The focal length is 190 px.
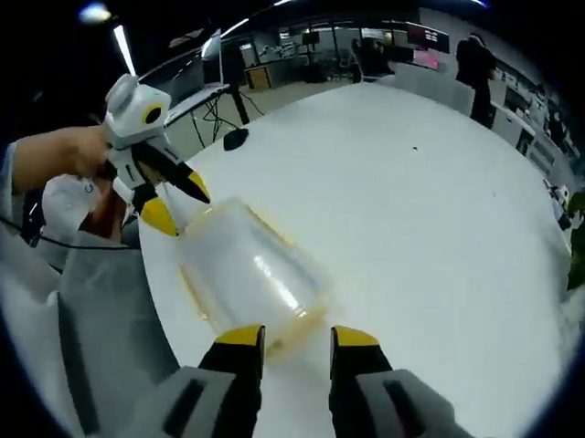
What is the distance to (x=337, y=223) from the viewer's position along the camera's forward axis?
271mm

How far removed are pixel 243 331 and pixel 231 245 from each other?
0.20 m

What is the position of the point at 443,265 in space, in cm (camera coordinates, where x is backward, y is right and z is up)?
(-19.9, 20.4, -4.6)

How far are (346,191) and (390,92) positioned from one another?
759 millimetres

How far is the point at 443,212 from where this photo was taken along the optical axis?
244 millimetres

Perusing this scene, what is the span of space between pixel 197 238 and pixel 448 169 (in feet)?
1.70

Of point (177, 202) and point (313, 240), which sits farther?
point (177, 202)

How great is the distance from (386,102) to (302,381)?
0.83 metres

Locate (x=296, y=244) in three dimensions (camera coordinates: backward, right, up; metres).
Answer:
(-0.263, 0.005, -0.018)

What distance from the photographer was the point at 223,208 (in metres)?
0.33

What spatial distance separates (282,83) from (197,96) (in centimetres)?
405.6

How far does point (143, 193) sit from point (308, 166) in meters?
0.29

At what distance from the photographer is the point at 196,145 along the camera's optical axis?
2.13 meters

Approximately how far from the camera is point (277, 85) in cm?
344.1

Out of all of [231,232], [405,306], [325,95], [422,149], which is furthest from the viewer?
[325,95]

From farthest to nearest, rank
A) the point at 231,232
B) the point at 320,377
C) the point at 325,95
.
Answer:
the point at 325,95 > the point at 231,232 > the point at 320,377

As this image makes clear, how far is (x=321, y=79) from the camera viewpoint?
3279mm

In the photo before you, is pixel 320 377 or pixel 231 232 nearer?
pixel 320 377

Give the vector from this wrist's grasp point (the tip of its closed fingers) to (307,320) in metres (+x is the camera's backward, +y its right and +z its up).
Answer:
(-0.073, 0.005, -0.046)

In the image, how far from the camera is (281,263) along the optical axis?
9.80 inches

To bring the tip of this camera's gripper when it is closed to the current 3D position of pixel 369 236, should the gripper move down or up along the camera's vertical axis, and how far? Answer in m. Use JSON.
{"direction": "up", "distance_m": 0.047}

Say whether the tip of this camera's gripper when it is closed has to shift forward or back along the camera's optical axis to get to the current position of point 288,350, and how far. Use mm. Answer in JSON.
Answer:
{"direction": "forward", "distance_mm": 56}

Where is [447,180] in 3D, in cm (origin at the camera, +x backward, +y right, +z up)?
(-28.2, 30.6, 10.1)

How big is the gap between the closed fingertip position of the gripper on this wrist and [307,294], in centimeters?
9.4

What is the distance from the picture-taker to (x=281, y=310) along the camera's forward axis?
0.21m

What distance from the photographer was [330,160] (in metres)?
0.36
